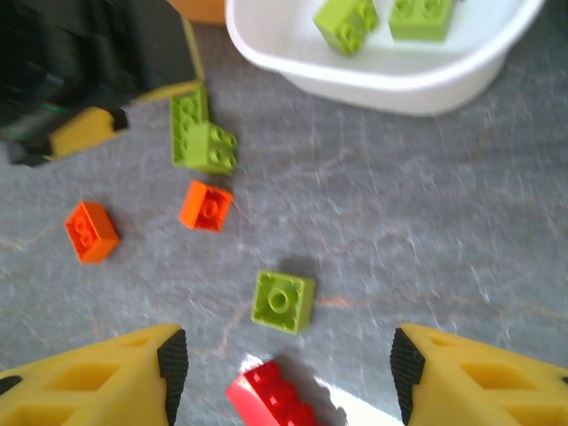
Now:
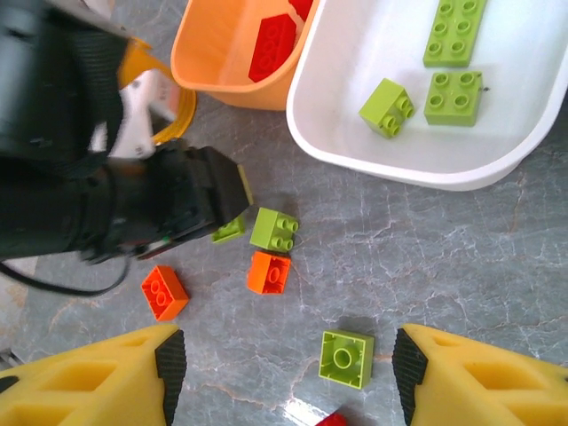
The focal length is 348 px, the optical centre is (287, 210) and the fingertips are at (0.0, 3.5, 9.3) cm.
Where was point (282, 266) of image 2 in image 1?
[221, 200]
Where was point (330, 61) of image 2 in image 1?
out of view
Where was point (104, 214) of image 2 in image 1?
out of view
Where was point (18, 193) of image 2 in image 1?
out of view
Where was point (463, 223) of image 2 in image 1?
[422, 153]
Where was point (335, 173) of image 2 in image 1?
[285, 97]
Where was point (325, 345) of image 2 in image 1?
[261, 287]
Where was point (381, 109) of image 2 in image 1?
[338, 12]
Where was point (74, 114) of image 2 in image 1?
out of view
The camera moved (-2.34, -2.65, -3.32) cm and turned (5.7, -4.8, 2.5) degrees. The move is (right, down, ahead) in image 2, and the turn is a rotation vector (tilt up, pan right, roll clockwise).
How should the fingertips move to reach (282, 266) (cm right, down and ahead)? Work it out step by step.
Match in image 1: (221, 200)
Lens distortion: small
Corrected for the turn = (221, 200) rotated by (-5.7, 4.8, -2.5) degrees = (251, 237)
Disparity in x = 251 − 282 = -31 px
Pixels from centre = 251 − 287 = -36 px
Depth = (focal length × move right − pixels from centre × move ahead) / disparity = (348 × (-2.34) − (-36) × (-3.32)) / (-31) = (-814.32 − 119.52) / (-31) = -933.84 / (-31) = 30.1 cm
Right of the camera = (x − centre x) × depth / focal length = (282 − 287) × 30.1 / 348 = -0.4 cm
Down from the camera = (y − centre y) × depth / focal length = (266 − 210) × 30.1 / 348 = 4.8 cm
From the fingertips = (right, down, depth) − fingertips = (-0.4, 4.8, 30.1) − (0.0, 3.5, 9.3) = (-0.4, 1.3, 20.8) cm
Between the fingers? no
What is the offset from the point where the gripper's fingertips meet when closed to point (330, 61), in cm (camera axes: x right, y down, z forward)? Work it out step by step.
Match in image 1: out of view, so can't triangulate
Depth ≈ 27.9 cm
Right of the camera = (x − centre x) × depth / focal length = (330 − 287) × 27.9 / 348 = 3.4 cm
Down from the camera = (y − centre y) × depth / focal length = (61 − 210) × 27.9 / 348 = -11.9 cm
From the fingertips = (right, down, depth) − fingertips = (3.4, -11.9, 27.9) − (0.0, 3.5, 9.3) = (3.4, -15.4, 18.6) cm
Between the fingers? no
